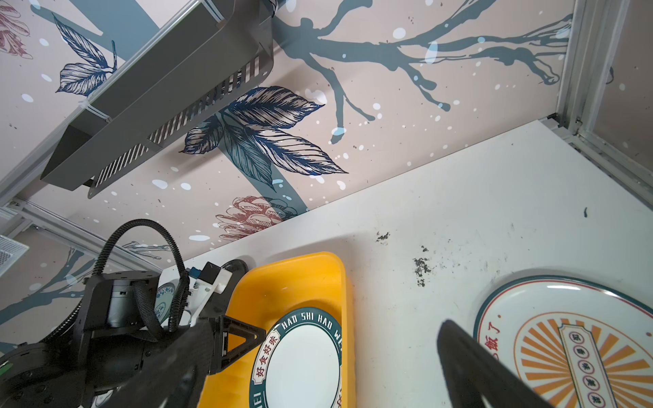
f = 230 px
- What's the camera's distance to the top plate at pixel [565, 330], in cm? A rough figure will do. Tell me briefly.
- About 26 centimetres from the camera.
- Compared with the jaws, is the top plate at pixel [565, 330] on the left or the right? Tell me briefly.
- Going by the photo, right.
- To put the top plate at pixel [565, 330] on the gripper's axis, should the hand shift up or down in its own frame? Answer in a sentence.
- You'd move down.
